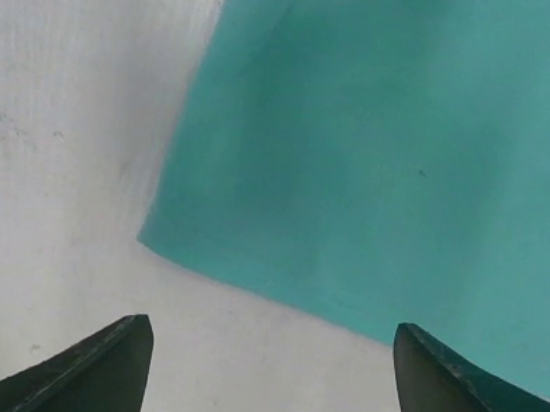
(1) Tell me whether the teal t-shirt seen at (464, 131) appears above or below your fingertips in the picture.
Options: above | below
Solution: above
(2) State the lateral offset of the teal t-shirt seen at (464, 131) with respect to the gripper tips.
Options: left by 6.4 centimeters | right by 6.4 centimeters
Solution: right by 6.4 centimeters
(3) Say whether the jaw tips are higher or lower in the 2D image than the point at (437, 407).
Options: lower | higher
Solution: higher
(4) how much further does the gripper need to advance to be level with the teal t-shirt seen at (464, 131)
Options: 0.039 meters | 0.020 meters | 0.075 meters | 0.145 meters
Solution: 0.075 meters
